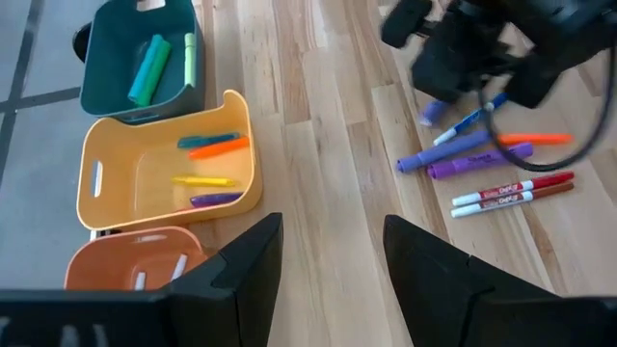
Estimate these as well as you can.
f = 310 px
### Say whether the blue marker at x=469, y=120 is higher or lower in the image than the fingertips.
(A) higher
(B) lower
A

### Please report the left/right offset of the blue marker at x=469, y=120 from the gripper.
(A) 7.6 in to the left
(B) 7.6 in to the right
B

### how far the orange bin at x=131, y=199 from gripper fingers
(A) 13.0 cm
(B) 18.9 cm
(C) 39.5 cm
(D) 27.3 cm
C

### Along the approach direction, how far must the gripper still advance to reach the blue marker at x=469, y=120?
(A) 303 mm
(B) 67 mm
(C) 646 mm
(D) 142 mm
A

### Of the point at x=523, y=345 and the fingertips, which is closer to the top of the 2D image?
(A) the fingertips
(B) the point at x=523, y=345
A

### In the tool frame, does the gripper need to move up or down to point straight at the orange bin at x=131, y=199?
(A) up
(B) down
B

